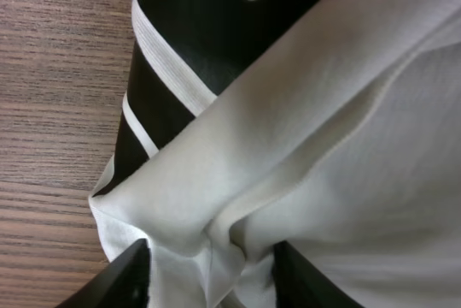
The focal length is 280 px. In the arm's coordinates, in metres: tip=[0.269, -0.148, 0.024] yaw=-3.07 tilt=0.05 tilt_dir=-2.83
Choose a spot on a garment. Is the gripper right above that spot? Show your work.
Garment: at (326, 158)
Spot straight below the gripper: (210, 232)
Gap right in the image ≈ 0.040 m
Gap up in the image ≈ 0.029 m
Image right, in the arm's axes = (cos(yaw), sin(yaw)) = (cos(-3.07), sin(-3.07)) = (-0.997, -0.072)
Image up, in the arm's axes = (-sin(yaw), cos(yaw)) = (0.072, -0.997)
Move = gap right * image right + gap up * image up = 0.040 * (-0.997, -0.072) + 0.029 * (0.072, -0.997) = (-0.038, -0.032) m
Goal = tip + move = (0.269, -0.148) + (-0.038, -0.032) = (0.231, -0.180) m
Length of the move = sqrt((-0.038)^2 + (-0.032)^2) = 0.050 m
Lined up (within 0.02 m)? 0.050 >= 0.02, so no
